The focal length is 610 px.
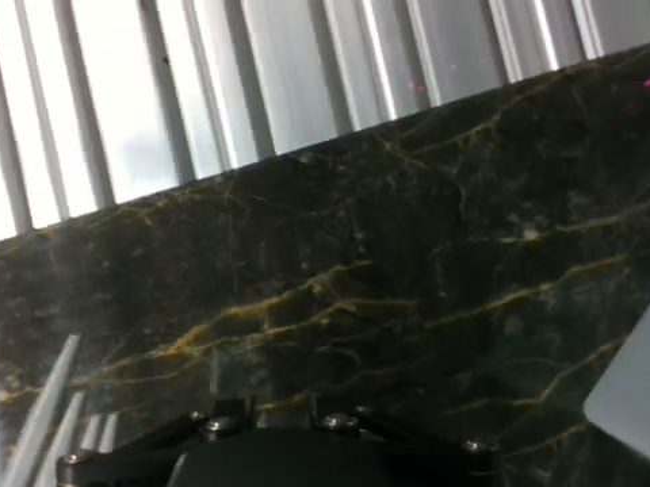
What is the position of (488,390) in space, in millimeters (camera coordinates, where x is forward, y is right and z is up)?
(287, 75, -67)

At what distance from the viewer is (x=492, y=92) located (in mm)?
294

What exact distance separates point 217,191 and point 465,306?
127 millimetres

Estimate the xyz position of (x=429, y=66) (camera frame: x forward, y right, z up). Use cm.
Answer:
(29.4, 5.0, 8.4)

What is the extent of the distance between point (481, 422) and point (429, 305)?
0.058 m

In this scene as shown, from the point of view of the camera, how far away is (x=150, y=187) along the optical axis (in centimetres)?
28.4

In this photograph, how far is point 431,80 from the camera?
11.57 inches

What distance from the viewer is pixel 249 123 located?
28.8 cm

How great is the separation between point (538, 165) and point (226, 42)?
0.158 metres

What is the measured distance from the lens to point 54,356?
0.278 meters

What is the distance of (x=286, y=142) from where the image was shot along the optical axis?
28.9 centimetres

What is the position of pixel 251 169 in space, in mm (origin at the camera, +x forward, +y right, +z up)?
(287, -35, 35)

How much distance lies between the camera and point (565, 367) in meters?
0.290

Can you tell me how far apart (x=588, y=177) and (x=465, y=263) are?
7.0cm

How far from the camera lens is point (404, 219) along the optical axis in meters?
0.289

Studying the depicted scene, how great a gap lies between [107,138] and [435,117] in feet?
0.510

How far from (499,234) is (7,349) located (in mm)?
234

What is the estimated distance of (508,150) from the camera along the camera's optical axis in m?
0.293
